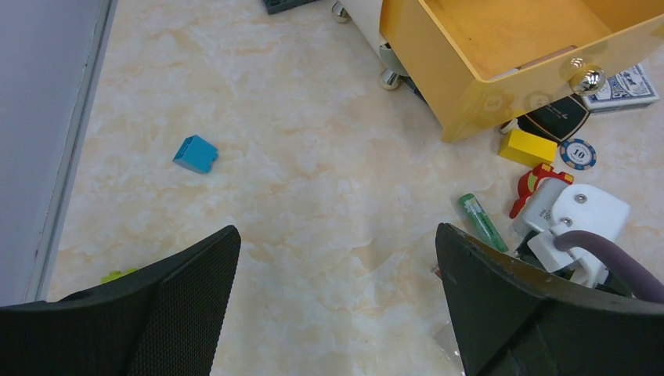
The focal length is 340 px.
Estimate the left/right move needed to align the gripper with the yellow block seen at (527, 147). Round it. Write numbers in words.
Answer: Twenty-one centimetres to the right
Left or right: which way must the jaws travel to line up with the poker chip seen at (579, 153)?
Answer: Right
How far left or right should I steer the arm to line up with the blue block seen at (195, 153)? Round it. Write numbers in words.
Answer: Fifteen centimetres to the left
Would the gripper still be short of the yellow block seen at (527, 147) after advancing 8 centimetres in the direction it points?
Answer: Yes
